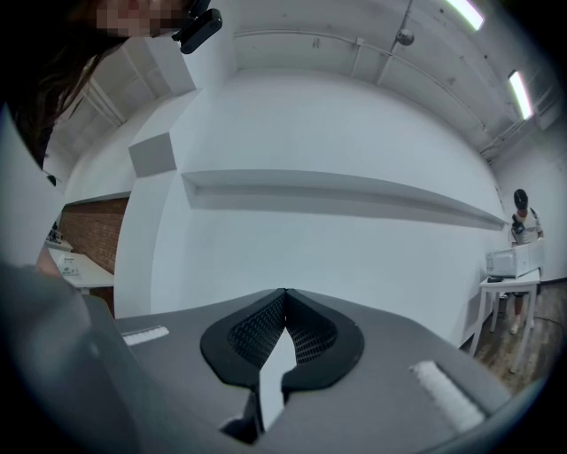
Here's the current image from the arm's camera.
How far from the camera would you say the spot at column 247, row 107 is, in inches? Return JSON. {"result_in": 27.5}
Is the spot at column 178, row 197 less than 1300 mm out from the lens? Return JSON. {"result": true}
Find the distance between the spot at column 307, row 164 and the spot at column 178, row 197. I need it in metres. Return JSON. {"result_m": 0.657}
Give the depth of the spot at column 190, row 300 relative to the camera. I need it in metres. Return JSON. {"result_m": 0.554}
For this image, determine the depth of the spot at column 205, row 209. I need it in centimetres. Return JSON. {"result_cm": 68.2}
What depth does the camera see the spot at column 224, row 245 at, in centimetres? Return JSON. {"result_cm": 63.5}
